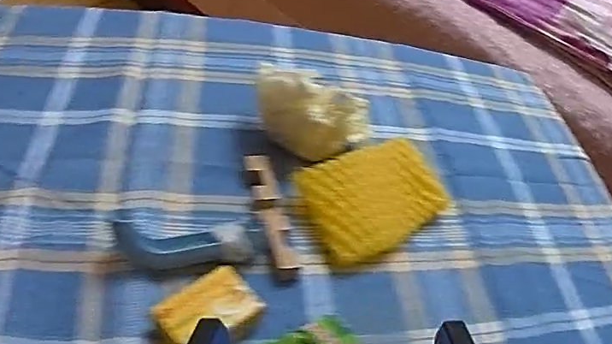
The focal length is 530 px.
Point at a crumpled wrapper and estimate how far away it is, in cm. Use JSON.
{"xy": [308, 111], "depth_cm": 28.4}
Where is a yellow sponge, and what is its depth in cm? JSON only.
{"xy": [369, 201], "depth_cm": 27.6}
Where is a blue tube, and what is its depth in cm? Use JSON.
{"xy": [185, 246], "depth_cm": 23.4}
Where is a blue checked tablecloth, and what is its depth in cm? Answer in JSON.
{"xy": [4, 163], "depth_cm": 24.9}
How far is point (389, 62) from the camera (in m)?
0.42
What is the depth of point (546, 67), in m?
0.75
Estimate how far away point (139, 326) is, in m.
0.21
